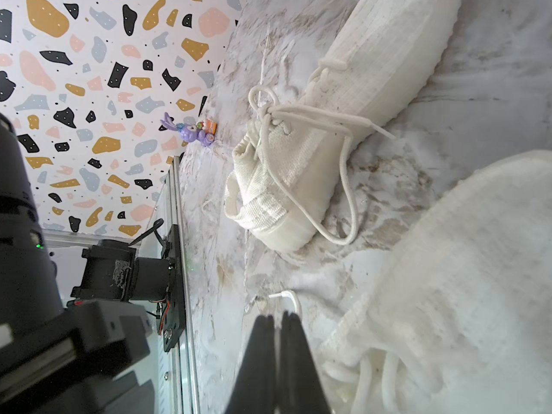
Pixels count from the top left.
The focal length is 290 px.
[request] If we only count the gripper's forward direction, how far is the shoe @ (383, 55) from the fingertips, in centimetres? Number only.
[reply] 13
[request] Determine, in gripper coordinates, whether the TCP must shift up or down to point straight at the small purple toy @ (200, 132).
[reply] down
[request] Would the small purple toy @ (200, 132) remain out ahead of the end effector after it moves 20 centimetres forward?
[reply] yes
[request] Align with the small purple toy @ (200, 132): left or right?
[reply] left
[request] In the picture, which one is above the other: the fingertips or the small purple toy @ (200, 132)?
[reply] the small purple toy @ (200, 132)
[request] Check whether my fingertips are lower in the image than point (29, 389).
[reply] no
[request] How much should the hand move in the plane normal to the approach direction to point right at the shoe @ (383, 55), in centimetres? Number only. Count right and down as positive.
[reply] [6, -6]
